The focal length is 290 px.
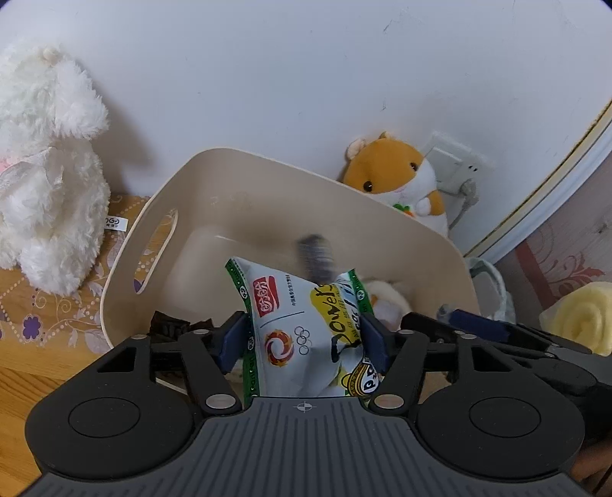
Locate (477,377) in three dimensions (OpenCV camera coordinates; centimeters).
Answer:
(4.8, 3.4, 6.5)

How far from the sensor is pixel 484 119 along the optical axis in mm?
309

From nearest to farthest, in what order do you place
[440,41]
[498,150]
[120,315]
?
[120,315] → [440,41] → [498,150]

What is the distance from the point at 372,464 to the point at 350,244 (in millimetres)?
275

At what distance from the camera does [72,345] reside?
19.6 centimetres

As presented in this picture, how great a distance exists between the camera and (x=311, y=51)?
219 mm

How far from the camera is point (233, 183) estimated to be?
266 mm

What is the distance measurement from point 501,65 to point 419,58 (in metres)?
0.124

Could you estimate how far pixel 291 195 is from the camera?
277 millimetres

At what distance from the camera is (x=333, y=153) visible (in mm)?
336

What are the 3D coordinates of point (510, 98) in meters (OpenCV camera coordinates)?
(0.282, -0.219, 0.275)

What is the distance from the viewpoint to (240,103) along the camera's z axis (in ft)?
0.845

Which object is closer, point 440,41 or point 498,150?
point 440,41

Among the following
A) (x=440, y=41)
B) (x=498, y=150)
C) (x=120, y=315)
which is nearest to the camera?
(x=120, y=315)

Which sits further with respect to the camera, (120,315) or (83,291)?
(83,291)

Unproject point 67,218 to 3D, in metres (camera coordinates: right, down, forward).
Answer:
(-0.218, -0.034, 0.189)

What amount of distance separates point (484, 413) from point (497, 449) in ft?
0.040

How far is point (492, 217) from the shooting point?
54.5 cm

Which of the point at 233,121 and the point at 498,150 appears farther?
the point at 498,150

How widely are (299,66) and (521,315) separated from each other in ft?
2.261

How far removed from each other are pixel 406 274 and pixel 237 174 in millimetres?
217

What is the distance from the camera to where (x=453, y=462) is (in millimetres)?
40
